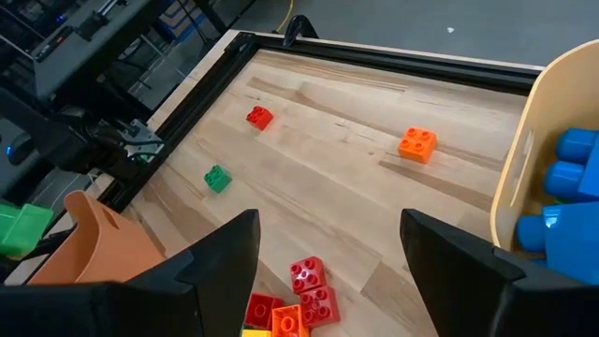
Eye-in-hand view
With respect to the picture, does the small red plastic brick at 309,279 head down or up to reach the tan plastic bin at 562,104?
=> Up
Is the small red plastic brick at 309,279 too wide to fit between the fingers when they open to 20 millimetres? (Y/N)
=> Y
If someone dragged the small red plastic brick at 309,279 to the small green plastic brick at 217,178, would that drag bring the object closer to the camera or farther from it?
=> Farther
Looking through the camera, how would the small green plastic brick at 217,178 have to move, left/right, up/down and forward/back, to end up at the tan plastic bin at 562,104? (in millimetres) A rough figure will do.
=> 329 millimetres to the right; 63 millimetres up; 245 millimetres back
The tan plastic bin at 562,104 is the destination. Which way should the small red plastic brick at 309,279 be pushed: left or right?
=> Right
